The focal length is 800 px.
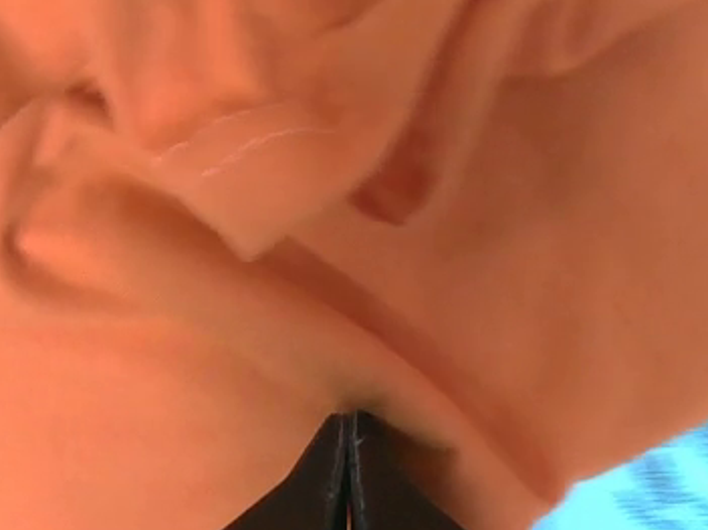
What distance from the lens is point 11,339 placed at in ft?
0.467

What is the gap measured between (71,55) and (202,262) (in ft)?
0.130

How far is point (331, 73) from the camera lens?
0.390 ft

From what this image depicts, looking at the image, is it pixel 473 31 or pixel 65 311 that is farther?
pixel 65 311

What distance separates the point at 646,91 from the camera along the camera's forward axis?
0.412 feet

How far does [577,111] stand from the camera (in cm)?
12.8

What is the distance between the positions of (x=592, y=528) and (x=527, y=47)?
0.295 ft

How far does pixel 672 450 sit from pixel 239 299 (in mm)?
82

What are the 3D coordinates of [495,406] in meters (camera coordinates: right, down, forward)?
(0.024, 0.024, 0.134)

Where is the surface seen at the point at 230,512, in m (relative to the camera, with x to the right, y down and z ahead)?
(-0.024, 0.048, 0.149)

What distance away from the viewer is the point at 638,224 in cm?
12.9

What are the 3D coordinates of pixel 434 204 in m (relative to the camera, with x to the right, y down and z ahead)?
(0.013, -0.010, 0.130)

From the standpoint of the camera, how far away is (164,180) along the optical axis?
0.125 meters

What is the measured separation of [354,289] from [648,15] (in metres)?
0.062

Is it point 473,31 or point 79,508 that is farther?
point 79,508

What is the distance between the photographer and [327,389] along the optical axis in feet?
0.451

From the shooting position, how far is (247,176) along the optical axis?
0.121 m

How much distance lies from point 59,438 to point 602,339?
10.0 cm

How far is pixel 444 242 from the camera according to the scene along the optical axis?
13.2 centimetres
